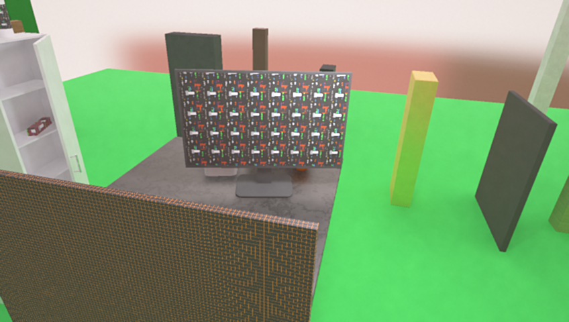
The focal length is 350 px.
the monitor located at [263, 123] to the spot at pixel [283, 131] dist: 8 cm
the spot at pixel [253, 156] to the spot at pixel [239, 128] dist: 13 cm
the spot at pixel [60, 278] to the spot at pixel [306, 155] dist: 85 cm
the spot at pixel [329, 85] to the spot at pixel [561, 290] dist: 193 cm
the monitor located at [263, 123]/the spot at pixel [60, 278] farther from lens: The monitor located at [263, 123]
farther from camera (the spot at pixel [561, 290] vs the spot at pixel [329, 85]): The spot at pixel [561, 290]
